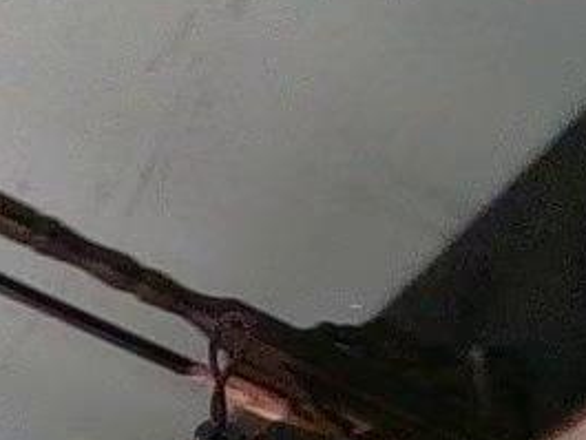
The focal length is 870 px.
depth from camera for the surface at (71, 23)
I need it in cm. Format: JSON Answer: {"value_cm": 41.3}
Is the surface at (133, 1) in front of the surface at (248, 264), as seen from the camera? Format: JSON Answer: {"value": true}
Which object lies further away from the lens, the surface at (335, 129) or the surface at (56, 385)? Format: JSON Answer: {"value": "surface at (56, 385)"}
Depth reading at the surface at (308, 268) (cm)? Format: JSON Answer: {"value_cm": 51.3}
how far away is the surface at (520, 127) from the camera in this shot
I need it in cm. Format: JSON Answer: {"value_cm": 44.3}
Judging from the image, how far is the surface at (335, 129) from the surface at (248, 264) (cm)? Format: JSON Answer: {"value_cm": 10.7}
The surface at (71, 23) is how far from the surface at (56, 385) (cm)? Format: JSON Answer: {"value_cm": 28.9}
